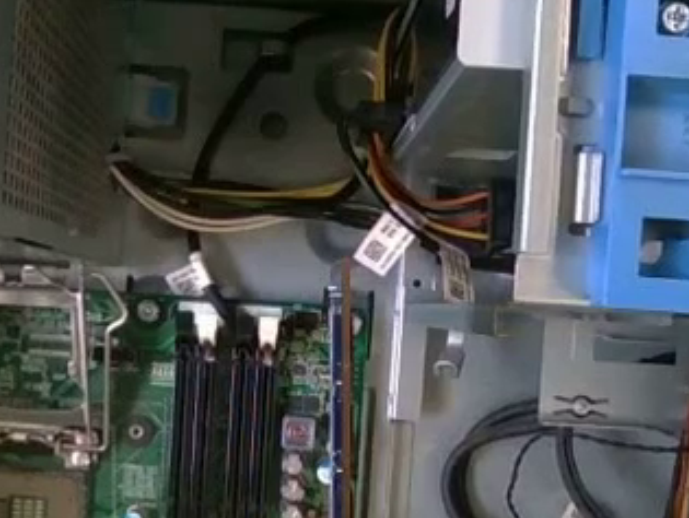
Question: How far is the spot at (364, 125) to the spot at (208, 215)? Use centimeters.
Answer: Roughly 7.4 cm.

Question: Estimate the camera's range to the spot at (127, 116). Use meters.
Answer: It's roughly 0.316 m from the lens.

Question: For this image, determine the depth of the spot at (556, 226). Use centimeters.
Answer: 16.7 cm from the camera.

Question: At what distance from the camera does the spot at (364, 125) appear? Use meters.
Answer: It's roughly 0.263 m from the lens.

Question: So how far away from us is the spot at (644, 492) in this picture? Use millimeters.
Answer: Approximately 316 mm.

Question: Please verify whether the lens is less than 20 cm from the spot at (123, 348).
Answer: no

